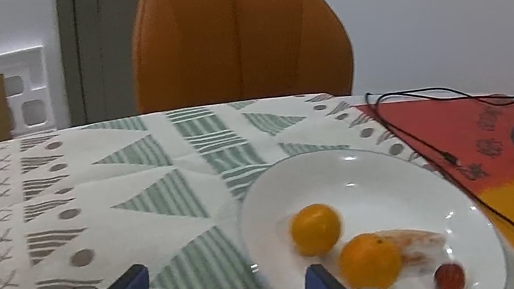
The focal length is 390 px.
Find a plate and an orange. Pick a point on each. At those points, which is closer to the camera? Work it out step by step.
Plate: at (374, 190), depth ≈ 32.9 cm
Orange: at (316, 228), depth ≈ 26.8 cm
Depths: 26.8 < 32.9
Closer: orange
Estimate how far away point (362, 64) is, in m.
1.172
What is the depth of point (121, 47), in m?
1.531
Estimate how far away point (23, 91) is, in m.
1.432
